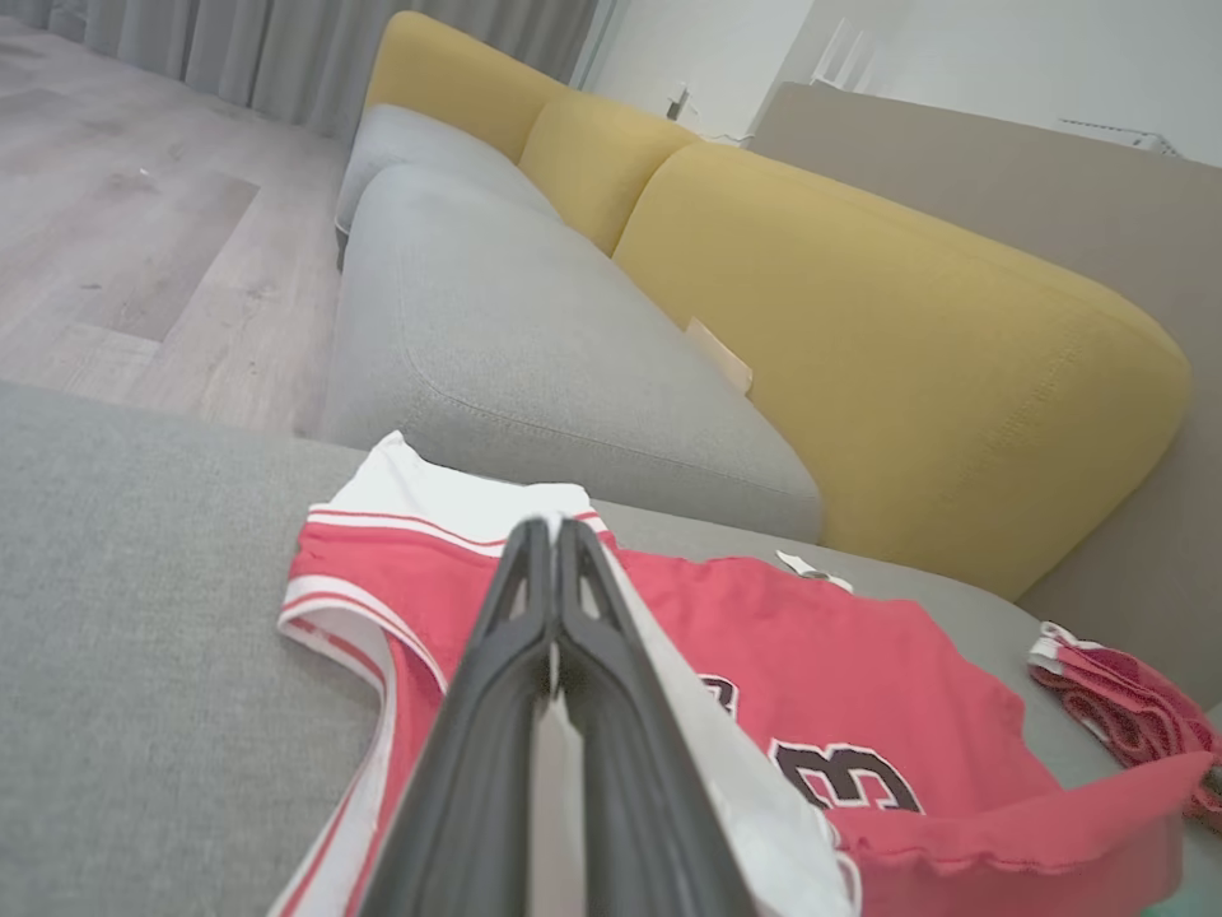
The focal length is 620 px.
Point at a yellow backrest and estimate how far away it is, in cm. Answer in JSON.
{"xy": [971, 386], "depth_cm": 68.1}
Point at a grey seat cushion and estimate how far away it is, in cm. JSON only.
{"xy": [513, 358], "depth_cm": 62.2}
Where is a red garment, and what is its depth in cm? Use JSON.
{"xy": [1129, 704], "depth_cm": 40.0}
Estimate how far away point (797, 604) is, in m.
0.380
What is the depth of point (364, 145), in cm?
167.0
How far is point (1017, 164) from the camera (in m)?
1.004
